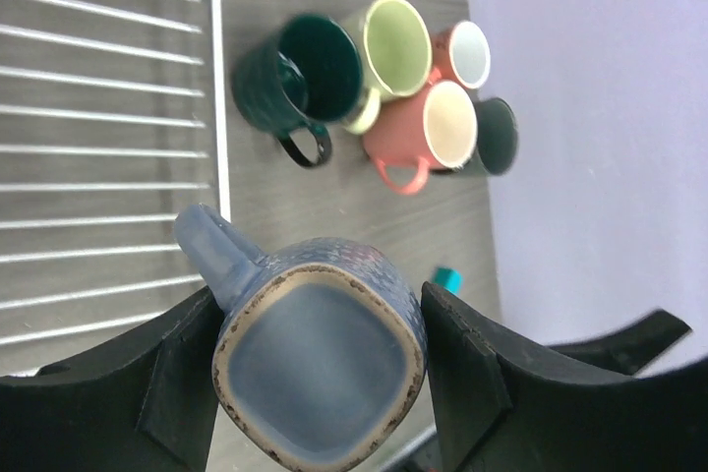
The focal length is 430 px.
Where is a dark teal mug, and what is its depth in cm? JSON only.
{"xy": [298, 76], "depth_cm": 41.4}
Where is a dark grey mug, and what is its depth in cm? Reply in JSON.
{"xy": [498, 142], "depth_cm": 51.2}
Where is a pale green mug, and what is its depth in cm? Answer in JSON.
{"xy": [384, 29], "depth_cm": 42.0}
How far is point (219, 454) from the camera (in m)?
0.40
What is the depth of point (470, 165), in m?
0.49
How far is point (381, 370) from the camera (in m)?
0.10
